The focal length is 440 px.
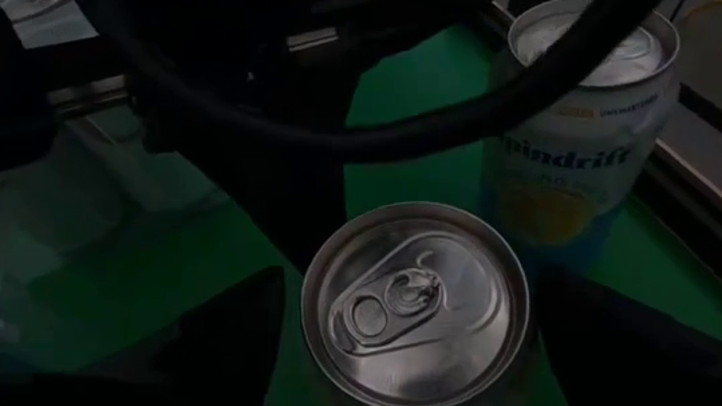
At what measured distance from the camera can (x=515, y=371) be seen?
0.097 m

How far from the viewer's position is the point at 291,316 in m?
0.232

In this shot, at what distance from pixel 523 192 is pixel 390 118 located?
0.488ft

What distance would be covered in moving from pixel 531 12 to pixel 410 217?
0.318 ft

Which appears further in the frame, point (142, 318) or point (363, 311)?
point (142, 318)

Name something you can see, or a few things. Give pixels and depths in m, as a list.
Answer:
- silver-topped can (414, 316): 0.104 m
- Spindrift can (583, 113): 0.142 m

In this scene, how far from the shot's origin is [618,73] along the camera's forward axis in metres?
0.139

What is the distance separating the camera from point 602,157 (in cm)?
15.1

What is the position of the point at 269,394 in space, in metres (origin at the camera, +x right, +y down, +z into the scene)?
(-0.045, 0.094, 0.212)

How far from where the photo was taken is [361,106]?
324 millimetres

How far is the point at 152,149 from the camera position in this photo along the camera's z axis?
0.131 metres

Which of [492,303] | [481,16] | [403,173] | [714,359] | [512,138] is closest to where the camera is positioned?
[714,359]

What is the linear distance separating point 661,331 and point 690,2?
6.974 feet

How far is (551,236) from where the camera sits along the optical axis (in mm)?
197

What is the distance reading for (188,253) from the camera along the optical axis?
26.8cm

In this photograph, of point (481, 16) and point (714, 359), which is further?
point (481, 16)

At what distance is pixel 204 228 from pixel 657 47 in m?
0.247

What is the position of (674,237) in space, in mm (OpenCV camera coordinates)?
(164, 18, 228)
